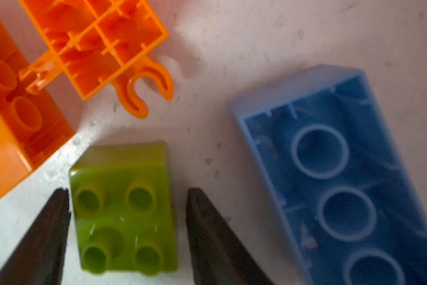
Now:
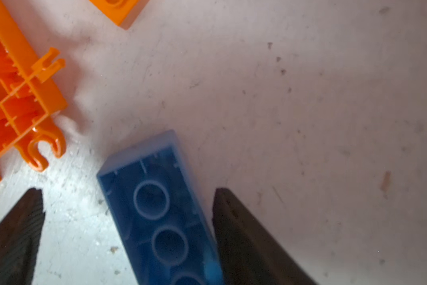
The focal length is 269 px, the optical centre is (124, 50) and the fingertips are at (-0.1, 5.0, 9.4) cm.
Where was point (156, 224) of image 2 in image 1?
[325, 185]
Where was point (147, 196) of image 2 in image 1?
[308, 147]
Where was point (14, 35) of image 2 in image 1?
out of view
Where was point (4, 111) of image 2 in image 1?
[101, 34]
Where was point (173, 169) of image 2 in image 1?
[359, 107]
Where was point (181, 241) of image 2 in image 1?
[364, 208]
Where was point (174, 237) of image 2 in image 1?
[353, 203]
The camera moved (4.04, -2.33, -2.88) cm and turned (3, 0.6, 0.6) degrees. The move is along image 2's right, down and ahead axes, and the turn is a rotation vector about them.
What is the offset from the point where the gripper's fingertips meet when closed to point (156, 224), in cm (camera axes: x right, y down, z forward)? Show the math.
Match in image 1: (325, 185)
Lens distortion: small
With the camera's turn undone = (325, 185) rotated by (-3, -0.6, -0.6) degrees = (328, 200)
Disparity in x = 328 - 156 = 172 px
Pixels from centre = 328 - 124 = 204 px
Depth = (focal length * move right - pixels from centre * move ahead) / disparity = (269 * 4.04 - 204 * (-2.88)) / 172 = (1086.76 - (-587.52)) / 172 = 1674.28 / 172 = 9.7 cm
Right of the camera ≈ 1.2 cm
Down from the camera ≈ 5.9 cm
From the fingertips = (right, down, depth) - fingertips = (1.2, 5.9, 9.7) - (-0.1, 5.0, 9.4) = (1.3, 0.9, 0.3) cm
Would the fingertips close on that exact spot? yes
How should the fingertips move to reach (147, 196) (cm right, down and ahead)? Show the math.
Match in image 1: (308, 147)
Lens distortion: small
With the camera's turn undone = (308, 147) rotated by (-3, -0.6, -0.6) degrees = (309, 161)
Disparity in x = 309 - 147 = 162 px
Pixels from centre = 309 - 124 = 185 px
Depth = (focal length * move right - pixels from centre * move ahead) / disparity = (269 * 4.04 - 185 * (-2.88)) / 162 = (1086.76 - (-532.8)) / 162 = 1619.56 / 162 = 10.0 cm
Right of the camera ≈ 0.9 cm
Down from the camera ≈ 5.1 cm
From the fingertips = (right, down, depth) - fingertips = (0.9, 5.1, 10.0) - (-0.1, 5.0, 9.4) = (1.0, 0.1, 0.6) cm
Would the fingertips close on that exact spot? yes
